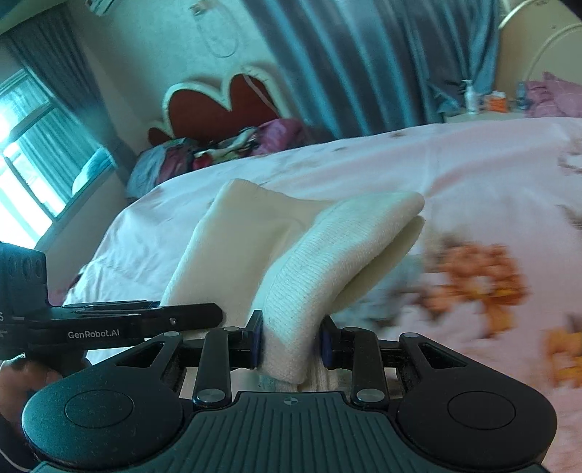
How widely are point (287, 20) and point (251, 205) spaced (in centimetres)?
141.5

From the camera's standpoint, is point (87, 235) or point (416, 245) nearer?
point (416, 245)

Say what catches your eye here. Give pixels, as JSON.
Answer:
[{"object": "window", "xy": [33, 153]}]

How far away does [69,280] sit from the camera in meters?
1.523

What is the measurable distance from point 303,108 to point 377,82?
0.474 meters

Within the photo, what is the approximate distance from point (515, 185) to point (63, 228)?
240.3 centimetres

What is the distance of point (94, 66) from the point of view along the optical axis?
5.002 ft

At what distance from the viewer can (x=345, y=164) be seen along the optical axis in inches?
15.74

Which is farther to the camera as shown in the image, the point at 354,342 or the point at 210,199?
the point at 210,199

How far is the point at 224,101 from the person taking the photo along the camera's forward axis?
5.234 feet

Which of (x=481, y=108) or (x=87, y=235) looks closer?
(x=481, y=108)

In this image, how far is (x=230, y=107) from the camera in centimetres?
161.0

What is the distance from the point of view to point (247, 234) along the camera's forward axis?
0.188m

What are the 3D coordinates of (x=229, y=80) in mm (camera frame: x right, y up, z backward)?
(-398, 1102, -1466)

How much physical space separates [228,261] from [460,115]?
4.389ft

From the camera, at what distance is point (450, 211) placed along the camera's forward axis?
256 millimetres

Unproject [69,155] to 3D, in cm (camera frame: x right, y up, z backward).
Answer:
(-269.4, 117.3, -231.3)

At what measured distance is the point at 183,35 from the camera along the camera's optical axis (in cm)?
129.0
